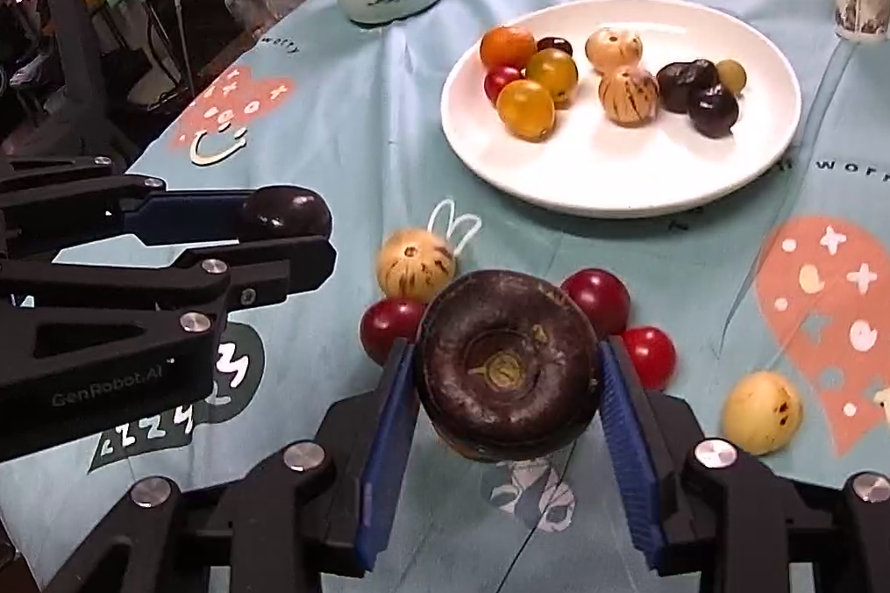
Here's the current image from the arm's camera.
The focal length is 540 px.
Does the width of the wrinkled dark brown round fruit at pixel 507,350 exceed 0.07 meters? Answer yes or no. No.
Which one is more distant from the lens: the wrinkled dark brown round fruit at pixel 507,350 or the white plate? white plate
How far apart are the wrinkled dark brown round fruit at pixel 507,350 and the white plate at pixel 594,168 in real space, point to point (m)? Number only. 0.249
